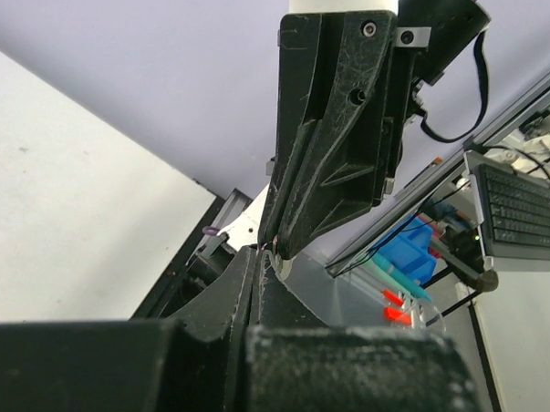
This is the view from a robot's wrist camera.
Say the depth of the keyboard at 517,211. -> 23.9 inches.
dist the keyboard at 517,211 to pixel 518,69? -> 8.9 inches.
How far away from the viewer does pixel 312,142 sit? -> 6.5 inches.
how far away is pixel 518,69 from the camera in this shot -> 21.9 inches.
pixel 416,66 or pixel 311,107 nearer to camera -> Pixel 311,107.
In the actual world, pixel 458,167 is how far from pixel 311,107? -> 21.8 inches.
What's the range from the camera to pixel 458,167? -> 25.1 inches.
